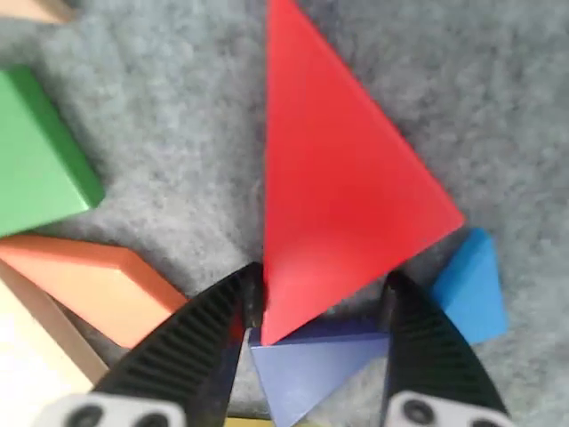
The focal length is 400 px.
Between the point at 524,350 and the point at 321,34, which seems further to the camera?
the point at 524,350

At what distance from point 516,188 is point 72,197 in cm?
10.5

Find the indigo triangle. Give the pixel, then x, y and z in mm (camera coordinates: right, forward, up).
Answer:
(311, 365), at (10, 130, -50)

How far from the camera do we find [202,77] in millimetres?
87

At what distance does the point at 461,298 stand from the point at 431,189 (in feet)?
0.122

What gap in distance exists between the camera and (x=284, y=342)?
12.7cm

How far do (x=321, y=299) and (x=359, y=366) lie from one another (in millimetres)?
32

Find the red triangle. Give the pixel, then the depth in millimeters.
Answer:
(338, 195), 95 millimeters

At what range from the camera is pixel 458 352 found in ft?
0.291

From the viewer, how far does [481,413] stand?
0.236 feet

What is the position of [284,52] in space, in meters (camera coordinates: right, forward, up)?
(0.001, 0.079, 0.031)

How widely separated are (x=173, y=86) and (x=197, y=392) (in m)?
0.064

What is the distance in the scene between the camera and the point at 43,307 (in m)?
0.123

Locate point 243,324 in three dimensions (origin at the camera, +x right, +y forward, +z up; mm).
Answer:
(-10, 112, -32)

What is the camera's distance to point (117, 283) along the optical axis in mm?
114

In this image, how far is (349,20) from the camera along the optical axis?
0.079m

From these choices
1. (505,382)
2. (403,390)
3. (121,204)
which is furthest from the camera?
(505,382)

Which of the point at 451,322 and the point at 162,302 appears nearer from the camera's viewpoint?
the point at 451,322

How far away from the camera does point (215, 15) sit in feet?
0.262

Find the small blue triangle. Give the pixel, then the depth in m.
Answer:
(471, 285), 0.108 m
